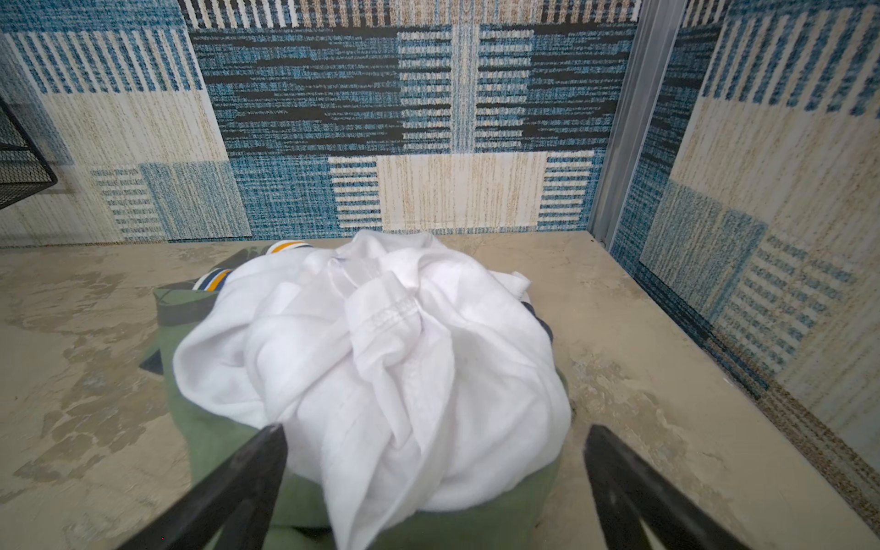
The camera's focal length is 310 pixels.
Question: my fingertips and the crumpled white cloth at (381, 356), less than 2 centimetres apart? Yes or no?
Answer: no

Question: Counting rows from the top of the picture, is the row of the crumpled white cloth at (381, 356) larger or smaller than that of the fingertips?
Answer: smaller

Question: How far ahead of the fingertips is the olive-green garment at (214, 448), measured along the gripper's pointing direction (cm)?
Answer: 2.4

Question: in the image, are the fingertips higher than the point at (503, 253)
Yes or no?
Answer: no

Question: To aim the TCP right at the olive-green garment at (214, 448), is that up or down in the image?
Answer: down

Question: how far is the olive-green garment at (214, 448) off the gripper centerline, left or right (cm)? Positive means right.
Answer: -9.1

